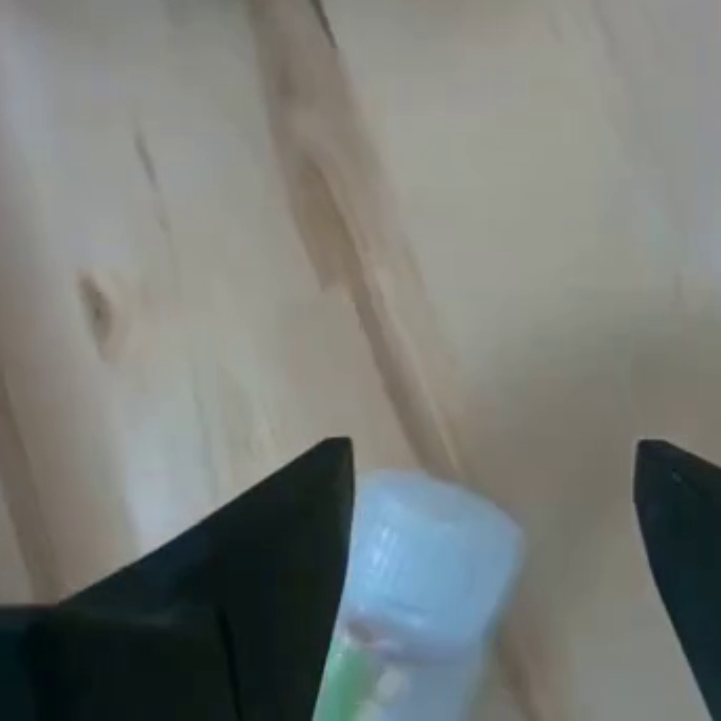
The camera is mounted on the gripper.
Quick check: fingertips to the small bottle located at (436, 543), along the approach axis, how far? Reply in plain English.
For the fingertips to be even with the small bottle located at (436, 543), the arm must advance 2.0 cm.
